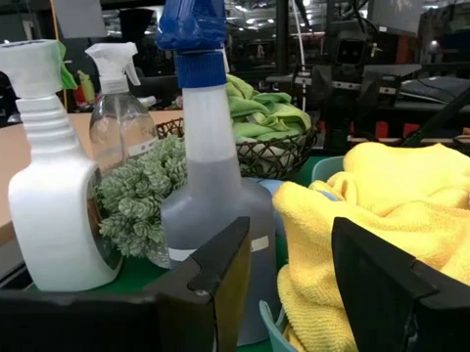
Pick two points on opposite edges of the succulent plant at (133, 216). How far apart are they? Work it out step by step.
Real span ≈ 12.0 cm
Opposite edges: (125, 256), (149, 149)
Span in pixels = √((149 − 125)² + (256 − 149)²) = 110 px
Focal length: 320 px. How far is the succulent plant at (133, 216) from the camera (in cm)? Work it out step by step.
Distance from the camera = focal length × real span / span in pixels = 320 × 12.0 / 110 = 34.9 cm
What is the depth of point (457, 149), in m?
0.728
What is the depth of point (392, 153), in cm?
31.0
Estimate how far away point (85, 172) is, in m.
0.327
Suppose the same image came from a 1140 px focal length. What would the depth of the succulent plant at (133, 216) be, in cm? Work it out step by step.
Distance from the camera = focal length × real span / span in pixels = 1140 × 12.0 / 110 = 124.4 cm
